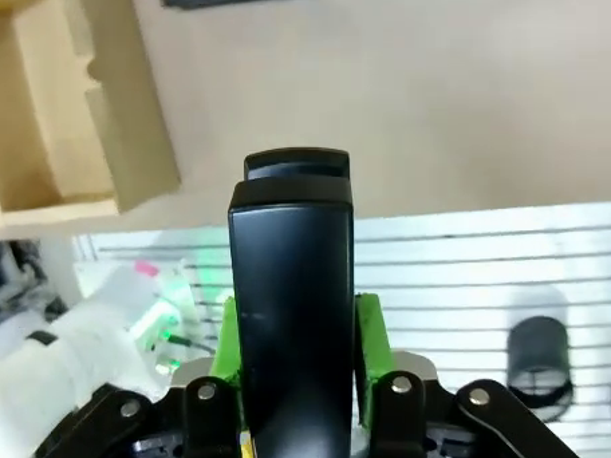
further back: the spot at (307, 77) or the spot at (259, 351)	The spot at (307, 77)
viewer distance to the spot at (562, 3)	11.0 in
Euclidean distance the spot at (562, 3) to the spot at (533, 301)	13.2 in
